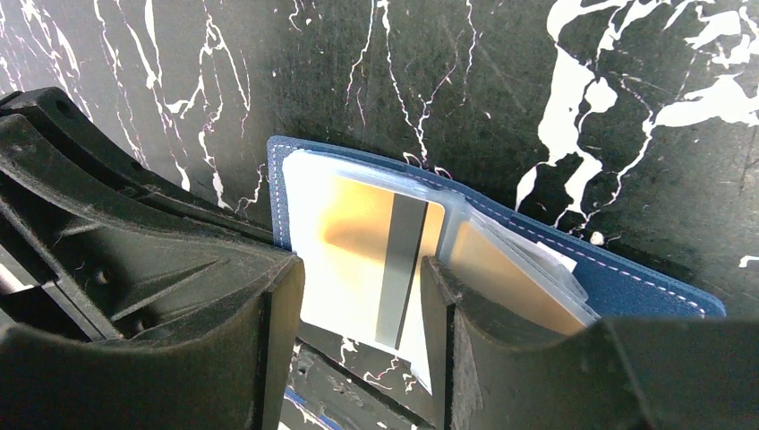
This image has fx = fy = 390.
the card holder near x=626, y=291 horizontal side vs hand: Right.
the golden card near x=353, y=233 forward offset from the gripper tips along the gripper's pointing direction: 0.015 m.
